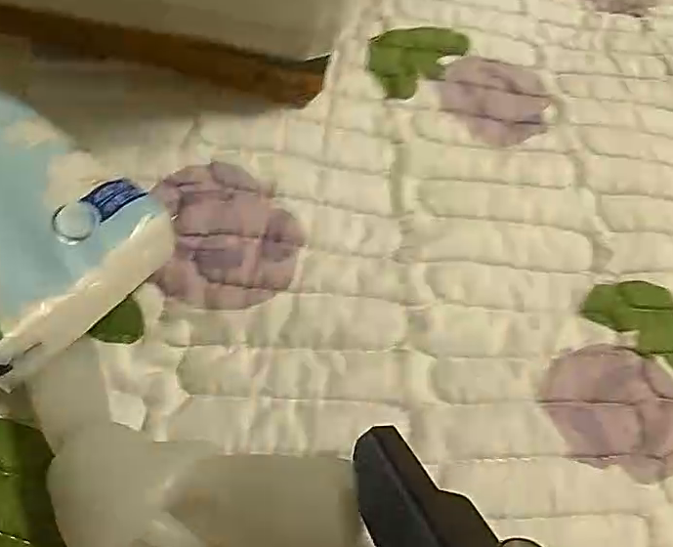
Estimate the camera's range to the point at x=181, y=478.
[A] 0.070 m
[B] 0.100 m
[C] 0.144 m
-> B
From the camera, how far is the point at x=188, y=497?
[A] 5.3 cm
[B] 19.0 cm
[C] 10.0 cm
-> C
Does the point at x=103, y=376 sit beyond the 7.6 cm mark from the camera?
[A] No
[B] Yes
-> B
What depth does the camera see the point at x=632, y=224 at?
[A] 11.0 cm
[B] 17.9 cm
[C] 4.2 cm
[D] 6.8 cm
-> B
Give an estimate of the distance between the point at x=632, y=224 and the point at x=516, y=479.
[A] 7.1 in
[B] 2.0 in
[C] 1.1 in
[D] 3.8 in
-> D
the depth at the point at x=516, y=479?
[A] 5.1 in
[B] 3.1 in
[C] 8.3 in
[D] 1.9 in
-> A
